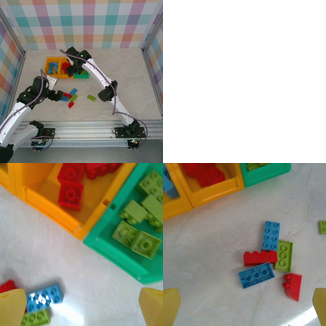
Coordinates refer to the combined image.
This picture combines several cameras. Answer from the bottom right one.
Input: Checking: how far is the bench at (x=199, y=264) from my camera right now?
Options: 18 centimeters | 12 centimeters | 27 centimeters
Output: 27 centimeters
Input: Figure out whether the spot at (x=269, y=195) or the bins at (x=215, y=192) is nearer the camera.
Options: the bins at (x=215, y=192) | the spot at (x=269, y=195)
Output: the bins at (x=215, y=192)
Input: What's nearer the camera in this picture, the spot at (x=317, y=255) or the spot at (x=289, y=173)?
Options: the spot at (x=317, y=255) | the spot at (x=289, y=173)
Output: the spot at (x=317, y=255)
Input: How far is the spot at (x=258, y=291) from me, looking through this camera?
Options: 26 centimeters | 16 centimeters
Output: 26 centimeters
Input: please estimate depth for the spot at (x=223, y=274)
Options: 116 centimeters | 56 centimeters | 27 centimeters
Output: 27 centimeters
